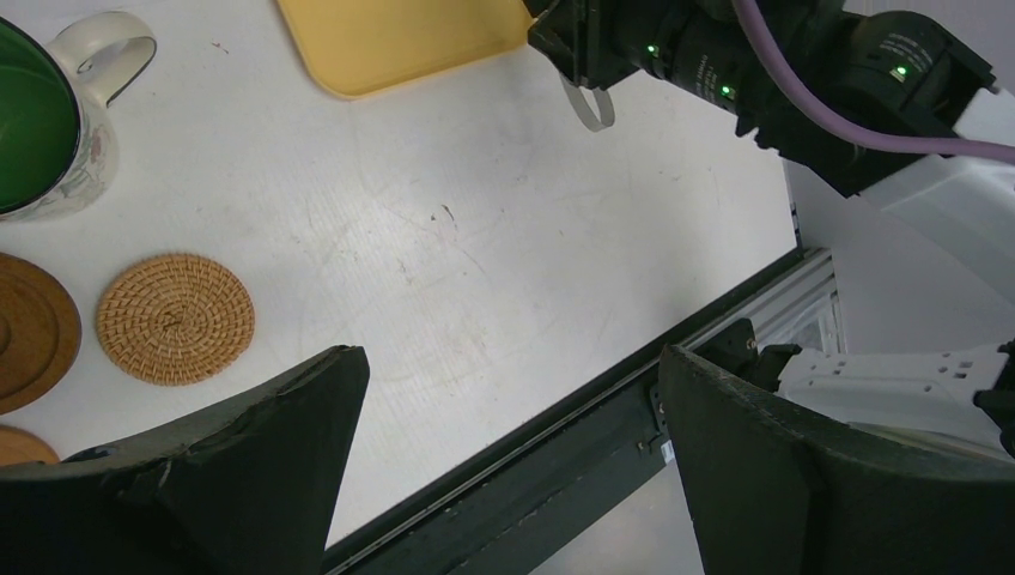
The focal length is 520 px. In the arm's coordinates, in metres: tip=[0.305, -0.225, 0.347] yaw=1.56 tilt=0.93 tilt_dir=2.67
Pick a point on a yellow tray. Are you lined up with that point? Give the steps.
Yellow tray: at (375, 44)
Going straight down, the gripper lands at: (313, 288)
Error right in the image ≈ 0.052 m
Error up in the image ≈ 0.203 m
Image right, in the arm's axes = (cos(yaw), sin(yaw)) = (cos(1.56), sin(1.56)) = (0.011, 1.000)
Image up, in the arm's axes = (-sin(yaw), cos(yaw)) = (-1.000, 0.011)
Move = error right × image right + error up × image up = 0.052 × (0.011, 1.000) + 0.203 × (-1.000, 0.011) = (-0.202, 0.054) m
Target = tip + move = (0.305, -0.225) + (-0.202, 0.054) = (0.103, -0.171) m
Distance to move = √((-0.202)² + 0.054²) = 0.209 m
Lined up (within 0.02 m)? 0.209 ≥ 0.02, so no
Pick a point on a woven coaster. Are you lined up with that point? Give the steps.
Woven coaster: at (174, 322)
Going straight down, the gripper lands at: (313, 288)
Error right in the image ≈ -0.099 m
Error up in the image ≈ -0.022 m
Image right, in the arm's axes = (cos(yaw), sin(yaw)) = (cos(1.56), sin(1.56)) = (0.011, 1.000)
Image up, in the arm's axes = (-sin(yaw), cos(yaw)) = (-1.000, 0.011)
Move = error right × image right + error up × image up = -0.099 × (0.011, 1.000) + (-0.022) × (-1.000, 0.011) = (0.021, -0.099) m
Target = tip + move = (0.305, -0.225) + (0.021, -0.099) = (0.326, -0.324) m
Distance to move = √(0.021² + (-0.099)²) = 0.101 m
Lined up (within 0.02 m)? 0.101 ≥ 0.02, so no
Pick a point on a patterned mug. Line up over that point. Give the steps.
Patterned mug: at (58, 138)
Going straight down, the gripper lands at: (313, 288)
Error right in the image ≈ -0.157 m
Error up in the image ≈ 0.103 m
Image right, in the arm's axes = (cos(yaw), sin(yaw)) = (cos(1.56), sin(1.56)) = (0.011, 1.000)
Image up, in the arm's axes = (-sin(yaw), cos(yaw)) = (-1.000, 0.011)
Move = error right × image right + error up × image up = -0.157 × (0.011, 1.000) + 0.103 × (-1.000, 0.011) = (-0.105, -0.156) m
Target = tip + move = (0.305, -0.225) + (-0.105, -0.156) = (0.200, -0.381) m
Distance to move = √((-0.105)² + (-0.156)²) = 0.188 m
Already lined up (within 0.02 m)? 0.188 ≥ 0.02, so no
